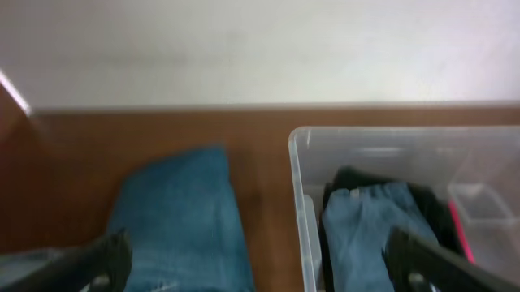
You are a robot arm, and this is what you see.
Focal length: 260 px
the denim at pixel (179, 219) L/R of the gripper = left
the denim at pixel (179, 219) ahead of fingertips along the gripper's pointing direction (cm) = 20.7
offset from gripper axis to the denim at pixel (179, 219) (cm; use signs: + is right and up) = [-11.1, -17.4]
